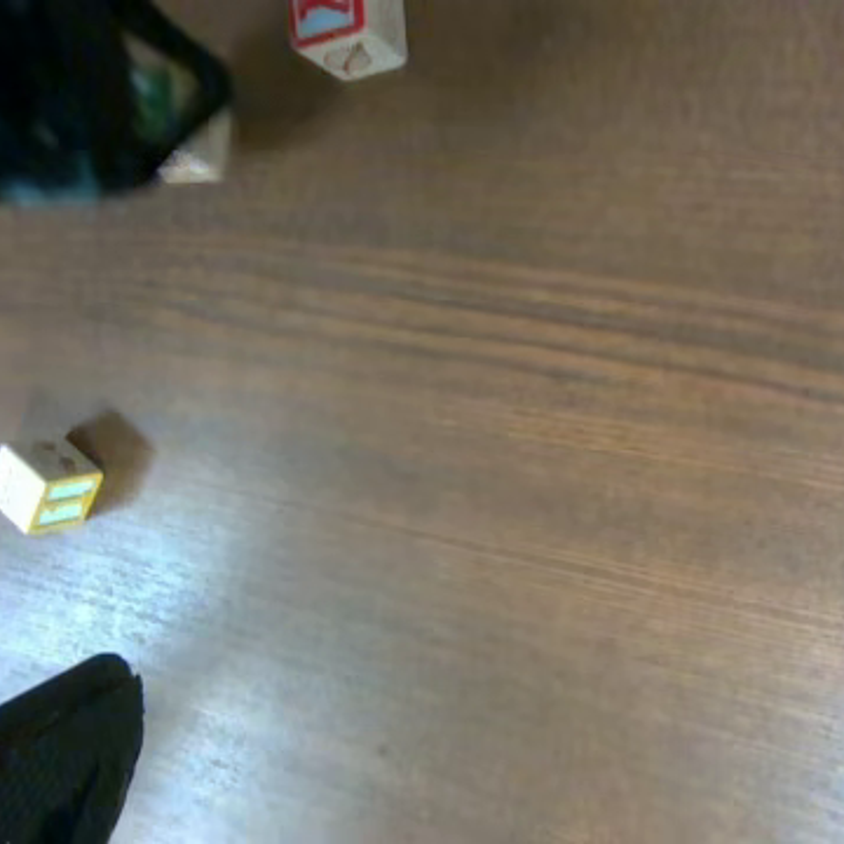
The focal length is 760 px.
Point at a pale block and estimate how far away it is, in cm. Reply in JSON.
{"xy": [43, 484], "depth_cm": 32.5}
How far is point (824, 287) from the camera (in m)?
0.242
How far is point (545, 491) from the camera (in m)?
0.277
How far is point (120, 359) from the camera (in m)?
0.340
